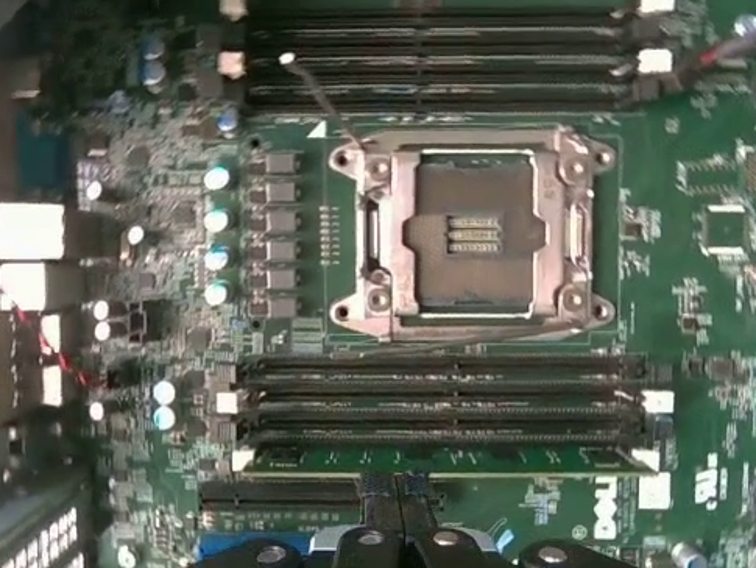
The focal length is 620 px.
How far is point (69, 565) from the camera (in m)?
0.213
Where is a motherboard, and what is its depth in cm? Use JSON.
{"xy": [424, 228], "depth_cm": 22.0}
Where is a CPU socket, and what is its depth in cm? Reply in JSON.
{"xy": [474, 217], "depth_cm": 22.1}
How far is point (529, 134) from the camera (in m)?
0.219
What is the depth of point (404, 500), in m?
0.123
